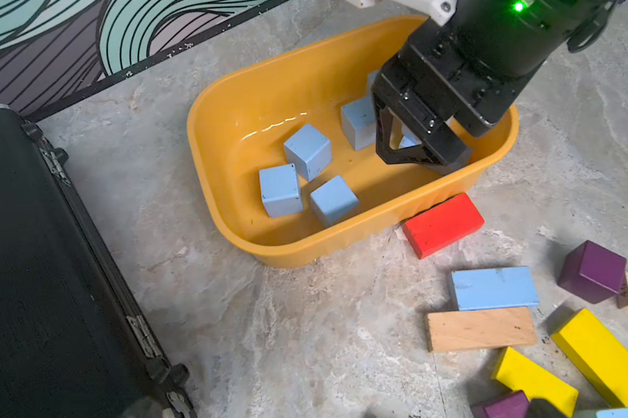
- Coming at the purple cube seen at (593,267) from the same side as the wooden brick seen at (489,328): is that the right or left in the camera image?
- Left.
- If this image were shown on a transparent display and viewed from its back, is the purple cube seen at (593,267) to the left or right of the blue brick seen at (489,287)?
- Left.
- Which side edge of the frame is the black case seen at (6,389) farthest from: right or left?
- Right.
